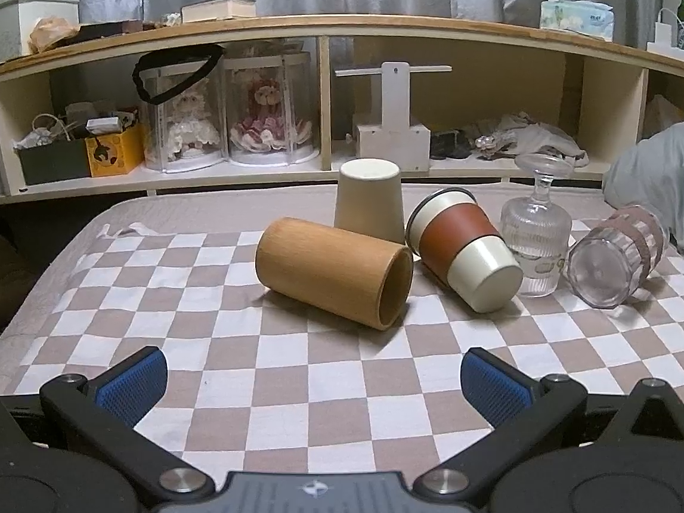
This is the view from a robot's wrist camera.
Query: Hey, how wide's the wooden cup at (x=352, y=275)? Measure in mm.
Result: approx. 67 millimetres
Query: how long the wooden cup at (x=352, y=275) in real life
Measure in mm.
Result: approx. 138 millimetres
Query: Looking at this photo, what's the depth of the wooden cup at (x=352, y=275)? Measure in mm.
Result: approx. 344 millimetres
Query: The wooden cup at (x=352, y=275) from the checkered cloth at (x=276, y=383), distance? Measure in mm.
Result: approx. 100 millimetres
